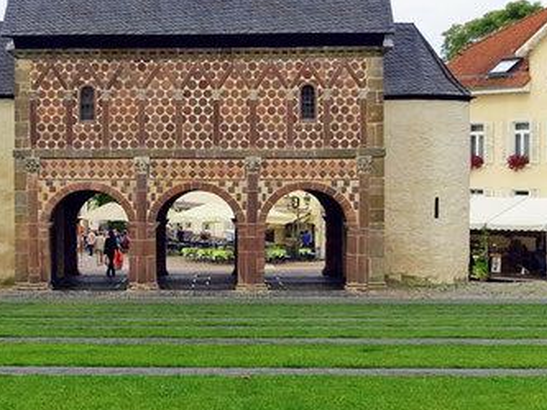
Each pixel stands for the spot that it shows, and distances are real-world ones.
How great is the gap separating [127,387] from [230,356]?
3.39 m

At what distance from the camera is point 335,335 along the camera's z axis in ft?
68.0

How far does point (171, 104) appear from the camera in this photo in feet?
114

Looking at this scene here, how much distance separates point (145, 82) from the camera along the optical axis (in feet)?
114

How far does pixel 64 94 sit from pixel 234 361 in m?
19.6

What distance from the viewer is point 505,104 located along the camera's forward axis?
55.5 metres

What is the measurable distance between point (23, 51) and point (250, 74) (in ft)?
22.1

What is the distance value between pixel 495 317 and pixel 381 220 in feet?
31.6

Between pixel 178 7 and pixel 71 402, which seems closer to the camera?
pixel 71 402

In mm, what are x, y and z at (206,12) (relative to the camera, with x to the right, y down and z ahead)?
(-1995, -5704, 34570)

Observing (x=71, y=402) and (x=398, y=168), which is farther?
(x=398, y=168)

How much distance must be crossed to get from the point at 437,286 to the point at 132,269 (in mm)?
9388

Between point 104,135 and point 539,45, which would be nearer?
point 104,135

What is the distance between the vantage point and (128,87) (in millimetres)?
34634

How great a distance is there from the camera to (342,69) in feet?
113

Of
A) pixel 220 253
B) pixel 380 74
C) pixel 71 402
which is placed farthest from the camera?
pixel 220 253

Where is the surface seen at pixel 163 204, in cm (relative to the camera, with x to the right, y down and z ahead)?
(-329, -3, 3493)

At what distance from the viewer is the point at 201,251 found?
52.6 m

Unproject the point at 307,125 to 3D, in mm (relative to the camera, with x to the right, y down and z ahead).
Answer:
(1001, -2351, 34710)

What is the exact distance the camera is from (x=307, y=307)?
28.7m

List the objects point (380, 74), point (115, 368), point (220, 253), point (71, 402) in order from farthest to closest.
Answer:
point (220, 253) > point (380, 74) > point (115, 368) > point (71, 402)

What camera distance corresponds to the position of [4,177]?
119 feet

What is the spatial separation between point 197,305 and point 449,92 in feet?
41.8
